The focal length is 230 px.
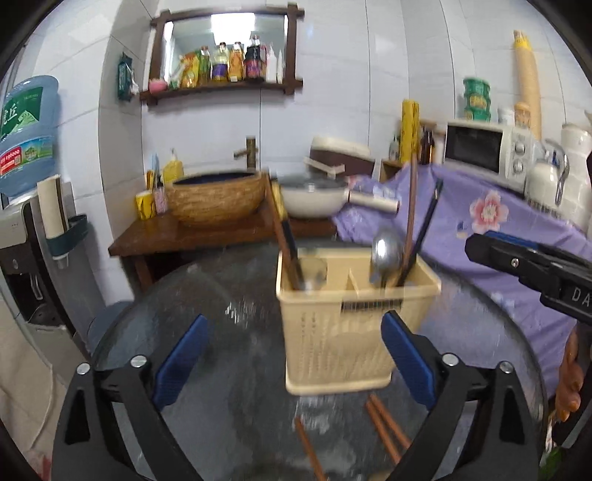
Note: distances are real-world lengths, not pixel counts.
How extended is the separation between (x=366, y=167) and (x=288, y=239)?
875mm

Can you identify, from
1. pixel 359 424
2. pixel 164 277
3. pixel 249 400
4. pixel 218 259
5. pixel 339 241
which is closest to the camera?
pixel 359 424

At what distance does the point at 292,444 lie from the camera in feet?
0.571

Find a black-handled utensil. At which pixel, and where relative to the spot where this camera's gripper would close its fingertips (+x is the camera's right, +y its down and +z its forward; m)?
(425, 229), offset (0.137, -0.056, 0.079)

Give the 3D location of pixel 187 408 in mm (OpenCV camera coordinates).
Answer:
(-130, 191, 201)

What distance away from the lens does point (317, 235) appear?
29.44 inches

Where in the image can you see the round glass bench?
[221,296]

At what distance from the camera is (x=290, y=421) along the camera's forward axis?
0.201 metres

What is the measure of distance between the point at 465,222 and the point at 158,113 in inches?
55.30

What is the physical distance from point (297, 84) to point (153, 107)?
27.81 inches

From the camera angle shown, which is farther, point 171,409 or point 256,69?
point 256,69

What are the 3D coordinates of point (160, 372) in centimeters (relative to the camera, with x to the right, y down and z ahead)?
(-4.9, 4.5, 6.3)

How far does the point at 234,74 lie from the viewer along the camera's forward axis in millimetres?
745

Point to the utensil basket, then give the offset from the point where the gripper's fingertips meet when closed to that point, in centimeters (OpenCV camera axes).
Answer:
(340, 333), offset (3.9, 3.6, 5.1)

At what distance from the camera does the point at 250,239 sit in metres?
0.692

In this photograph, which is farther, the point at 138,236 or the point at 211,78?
the point at 211,78

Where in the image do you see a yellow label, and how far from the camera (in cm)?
[278,200], 20.5 cm

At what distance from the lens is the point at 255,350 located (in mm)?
297

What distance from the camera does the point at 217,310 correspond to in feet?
1.215

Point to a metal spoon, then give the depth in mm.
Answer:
[387,252], 219 mm

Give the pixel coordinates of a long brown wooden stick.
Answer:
(411, 207)

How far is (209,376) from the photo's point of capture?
25.0 cm
